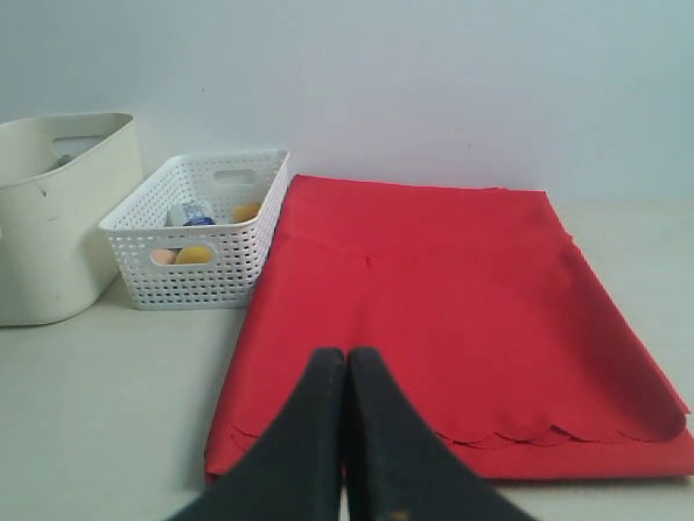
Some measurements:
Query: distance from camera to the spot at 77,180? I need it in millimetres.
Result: 512
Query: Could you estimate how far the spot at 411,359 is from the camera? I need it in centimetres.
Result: 44.4
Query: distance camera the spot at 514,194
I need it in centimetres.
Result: 66.2
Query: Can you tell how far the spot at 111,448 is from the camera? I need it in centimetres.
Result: 39.2
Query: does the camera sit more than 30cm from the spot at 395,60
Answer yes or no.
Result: Yes.
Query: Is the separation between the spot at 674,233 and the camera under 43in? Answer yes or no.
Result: Yes.
